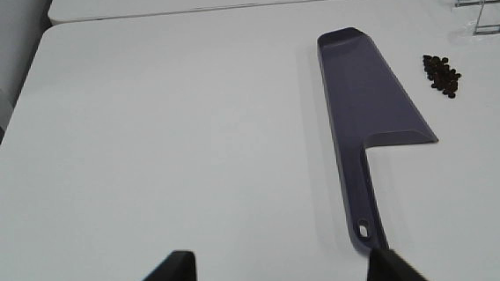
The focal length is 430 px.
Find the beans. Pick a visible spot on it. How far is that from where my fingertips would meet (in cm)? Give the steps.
Where the fingertips would meet: pixel (279, 280), depth ≈ 12.1 cm
Beans: pixel (444, 74), depth ≈ 54.3 cm
Forward = object depth - fingertip depth = 54.3 - 12.1 = 42.2 cm
Right of the fingertips ≈ 20.4 cm
Down from the fingertips ≈ -14.6 cm
Distance = √(forward² + right² + down²) = √(42.2² + 20.4² + (-14.6)²) = 49.1 cm
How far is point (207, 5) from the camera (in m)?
0.660
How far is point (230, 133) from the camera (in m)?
0.506
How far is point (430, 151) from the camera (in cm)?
48.2
